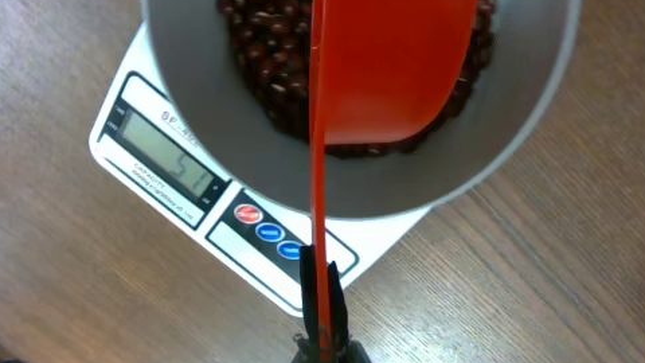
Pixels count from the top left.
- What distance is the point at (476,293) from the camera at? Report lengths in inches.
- Approximately 9.2 inches.
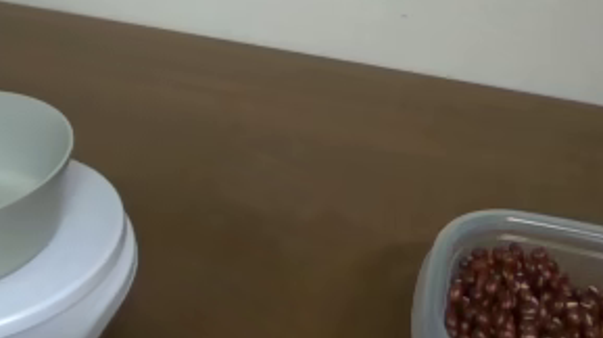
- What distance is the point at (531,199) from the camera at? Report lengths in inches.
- Approximately 18.2 inches.
